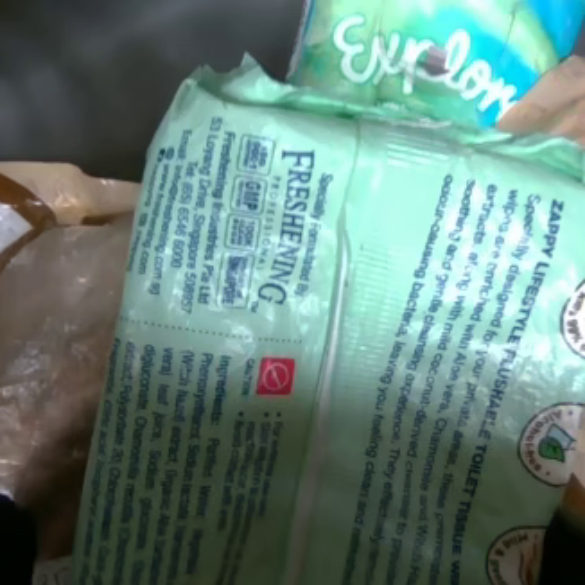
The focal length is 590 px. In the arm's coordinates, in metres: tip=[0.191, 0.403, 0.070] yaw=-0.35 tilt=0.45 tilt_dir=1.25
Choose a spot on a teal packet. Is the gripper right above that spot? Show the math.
Teal packet: at (350, 374)
Spot straight below the gripper: (269, 531)
Error right in the picture ≈ 0.010 m
Error up in the picture ≈ 0.027 m
Picture right, in the arm's axes = (cos(yaw), sin(yaw)) = (cos(-0.35), sin(-0.35)) = (0.939, -0.343)
Picture up, in the arm's axes = (-sin(yaw), cos(yaw)) = (0.343, 0.939)
Move = error right · picture right + error up · picture up = 0.010 · (0.939, -0.343) + 0.027 · (0.343, 0.939) = (0.019, 0.022) m
New position = tip + move = (0.191, 0.403) + (0.019, 0.022) = (0.210, 0.425) m
Length of the move = √(0.019² + 0.022²) = 0.029 m
Lined up (within 0.02 m)? 0.029 ≥ 0.02, so no
